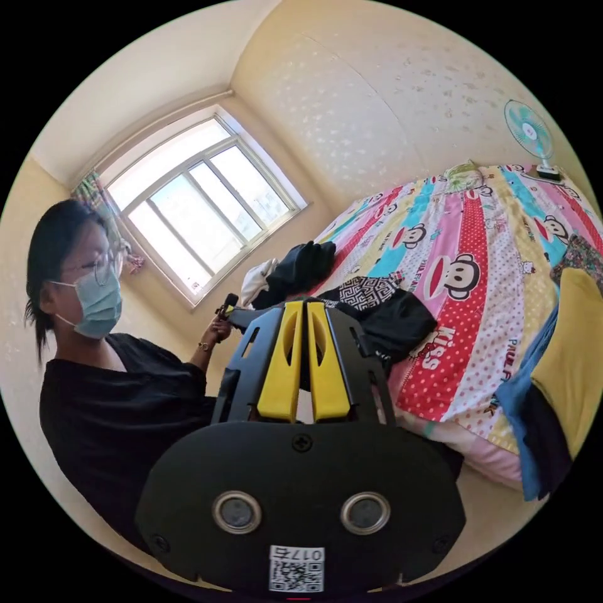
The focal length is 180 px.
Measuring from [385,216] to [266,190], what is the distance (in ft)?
6.260

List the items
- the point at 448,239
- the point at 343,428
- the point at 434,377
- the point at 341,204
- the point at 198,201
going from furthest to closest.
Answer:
the point at 341,204 > the point at 198,201 > the point at 448,239 > the point at 434,377 > the point at 343,428

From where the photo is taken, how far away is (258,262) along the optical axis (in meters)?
2.157

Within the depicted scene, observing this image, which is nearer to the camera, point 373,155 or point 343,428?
point 343,428

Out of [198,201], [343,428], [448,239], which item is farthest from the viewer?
[198,201]

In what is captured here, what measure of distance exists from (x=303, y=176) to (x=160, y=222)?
2061 millimetres

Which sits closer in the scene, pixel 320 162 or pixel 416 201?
pixel 416 201

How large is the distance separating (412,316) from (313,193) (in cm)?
254.9

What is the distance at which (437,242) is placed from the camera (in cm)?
63.9

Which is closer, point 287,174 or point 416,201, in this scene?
point 416,201

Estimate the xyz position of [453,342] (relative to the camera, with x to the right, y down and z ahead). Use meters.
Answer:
(0.384, 0.089, 0.347)

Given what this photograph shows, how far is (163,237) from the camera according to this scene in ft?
5.488

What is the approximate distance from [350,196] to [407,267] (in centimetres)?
196.1

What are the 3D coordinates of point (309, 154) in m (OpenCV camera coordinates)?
(0.097, -2.100, 1.902)

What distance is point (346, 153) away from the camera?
1.598 m

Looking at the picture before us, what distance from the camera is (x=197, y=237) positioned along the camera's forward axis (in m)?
1.918

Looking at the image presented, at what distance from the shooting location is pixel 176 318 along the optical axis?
1813 millimetres

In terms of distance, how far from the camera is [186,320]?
188.5cm

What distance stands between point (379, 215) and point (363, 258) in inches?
25.45

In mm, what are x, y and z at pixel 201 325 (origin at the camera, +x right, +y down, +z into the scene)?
(-1260, 226, 1992)

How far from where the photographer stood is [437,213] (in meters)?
0.782

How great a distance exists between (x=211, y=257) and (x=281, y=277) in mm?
1505

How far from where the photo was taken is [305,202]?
230.8cm
